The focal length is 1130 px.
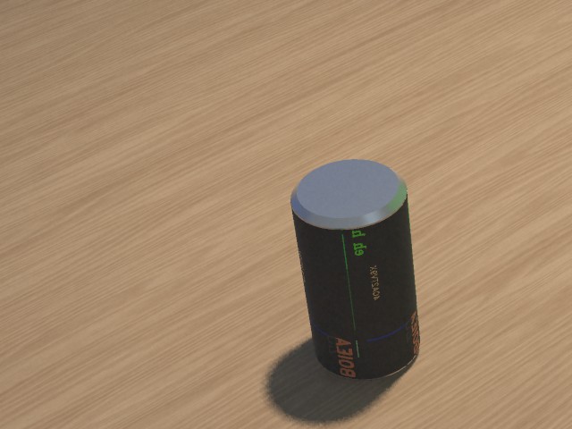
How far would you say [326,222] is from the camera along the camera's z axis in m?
0.61

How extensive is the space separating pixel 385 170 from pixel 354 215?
0.150ft

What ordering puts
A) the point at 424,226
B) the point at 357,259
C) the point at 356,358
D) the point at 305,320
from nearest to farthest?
the point at 357,259 → the point at 356,358 → the point at 305,320 → the point at 424,226

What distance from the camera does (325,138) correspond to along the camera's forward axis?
0.91 metres

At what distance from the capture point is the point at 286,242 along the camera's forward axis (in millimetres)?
806

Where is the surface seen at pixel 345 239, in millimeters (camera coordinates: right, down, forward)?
(32, 13, 616)

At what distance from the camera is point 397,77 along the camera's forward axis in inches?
38.54

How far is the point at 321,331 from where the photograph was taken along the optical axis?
2.198ft

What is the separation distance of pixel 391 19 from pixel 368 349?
489mm

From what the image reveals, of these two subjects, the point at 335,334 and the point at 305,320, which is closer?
the point at 335,334

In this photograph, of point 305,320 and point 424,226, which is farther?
point 424,226

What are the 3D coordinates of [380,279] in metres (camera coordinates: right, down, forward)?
(0.053, 0.036, 0.635)

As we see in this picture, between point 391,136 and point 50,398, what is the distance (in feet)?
1.15

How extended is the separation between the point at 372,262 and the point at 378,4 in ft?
1.73

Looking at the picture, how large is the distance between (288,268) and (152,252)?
0.346 ft

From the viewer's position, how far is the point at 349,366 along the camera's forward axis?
2.209 ft

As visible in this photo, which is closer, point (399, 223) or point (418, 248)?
point (399, 223)

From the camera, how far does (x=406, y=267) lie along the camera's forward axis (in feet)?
2.12

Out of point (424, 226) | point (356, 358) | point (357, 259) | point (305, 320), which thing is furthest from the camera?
point (424, 226)

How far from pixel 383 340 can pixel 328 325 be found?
33 millimetres

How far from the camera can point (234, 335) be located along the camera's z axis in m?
0.73

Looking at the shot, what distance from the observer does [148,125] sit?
0.97 meters

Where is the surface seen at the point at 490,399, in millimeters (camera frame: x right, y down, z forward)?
(119, 108, 656)
